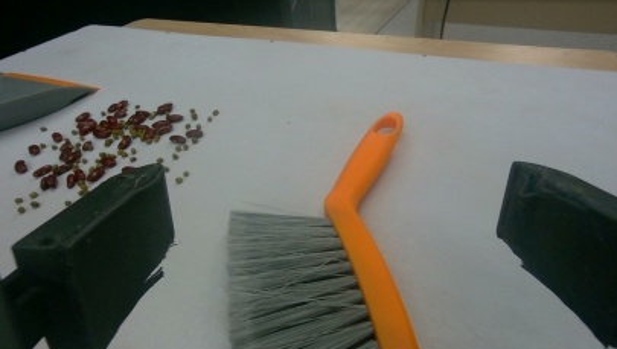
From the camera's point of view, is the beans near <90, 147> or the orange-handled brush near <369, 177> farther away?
The beans.
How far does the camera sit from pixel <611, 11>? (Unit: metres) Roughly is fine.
About 1.07 metres.
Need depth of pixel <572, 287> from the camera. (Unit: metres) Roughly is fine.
About 0.06 metres.
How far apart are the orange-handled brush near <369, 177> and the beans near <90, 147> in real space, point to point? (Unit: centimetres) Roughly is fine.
About 25 centimetres.
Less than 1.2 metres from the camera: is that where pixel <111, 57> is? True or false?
True.
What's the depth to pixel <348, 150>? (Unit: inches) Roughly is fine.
About 10 inches.
